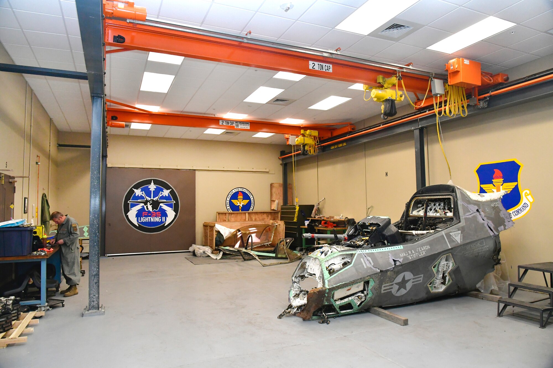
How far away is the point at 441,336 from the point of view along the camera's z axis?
3918mm

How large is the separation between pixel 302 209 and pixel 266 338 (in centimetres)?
815

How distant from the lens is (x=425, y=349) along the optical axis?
11.8 ft

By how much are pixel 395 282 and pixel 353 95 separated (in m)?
4.70

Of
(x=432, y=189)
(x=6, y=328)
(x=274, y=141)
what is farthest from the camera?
(x=274, y=141)

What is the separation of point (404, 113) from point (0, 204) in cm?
865

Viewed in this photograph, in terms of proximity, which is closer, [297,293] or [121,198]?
[297,293]

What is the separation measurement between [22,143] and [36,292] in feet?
9.70

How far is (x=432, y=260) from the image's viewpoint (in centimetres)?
488

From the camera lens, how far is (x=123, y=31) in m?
4.74

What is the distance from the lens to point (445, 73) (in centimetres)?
676

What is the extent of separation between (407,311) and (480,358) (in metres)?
1.49

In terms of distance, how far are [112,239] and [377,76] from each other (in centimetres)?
943

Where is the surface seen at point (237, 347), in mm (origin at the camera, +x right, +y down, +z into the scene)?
(-419, 1738, 3715)

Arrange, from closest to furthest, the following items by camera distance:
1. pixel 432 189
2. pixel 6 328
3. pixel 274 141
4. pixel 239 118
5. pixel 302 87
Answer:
pixel 6 328
pixel 432 189
pixel 302 87
pixel 239 118
pixel 274 141

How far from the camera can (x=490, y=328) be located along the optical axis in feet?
13.7

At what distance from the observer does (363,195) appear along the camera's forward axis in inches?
403

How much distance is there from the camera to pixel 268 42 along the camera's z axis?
5379 mm

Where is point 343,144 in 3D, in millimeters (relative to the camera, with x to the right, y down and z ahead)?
(2044, -1192, 10602)

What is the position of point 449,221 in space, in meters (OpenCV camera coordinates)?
(2.86, 0.62, 5.78)

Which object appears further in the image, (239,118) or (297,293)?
(239,118)

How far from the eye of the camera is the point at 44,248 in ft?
18.1

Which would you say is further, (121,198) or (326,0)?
(121,198)
